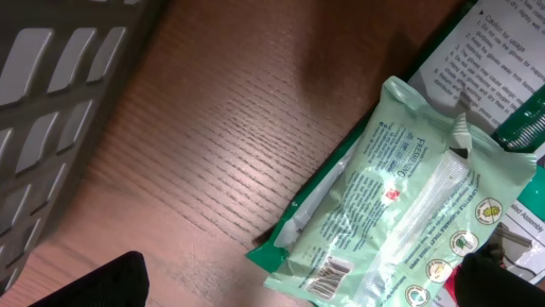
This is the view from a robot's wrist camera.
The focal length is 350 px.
How far away from the viewer does pixel 353,234 sit? 16.9 cm
How far from the camera would you say pixel 477,37 is? 15.4 cm
Judging by depth only, is pixel 452,142 nearer to the viewer than pixel 361,31? Yes or no? yes
